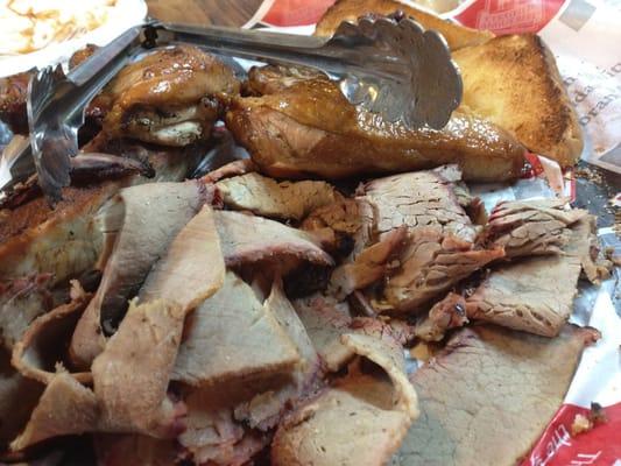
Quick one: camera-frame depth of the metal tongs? 40.1 centimeters.
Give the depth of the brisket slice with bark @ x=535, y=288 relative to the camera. I'd say 37.8 centimeters.
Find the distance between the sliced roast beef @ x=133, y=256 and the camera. Roughly 35.2 centimeters.
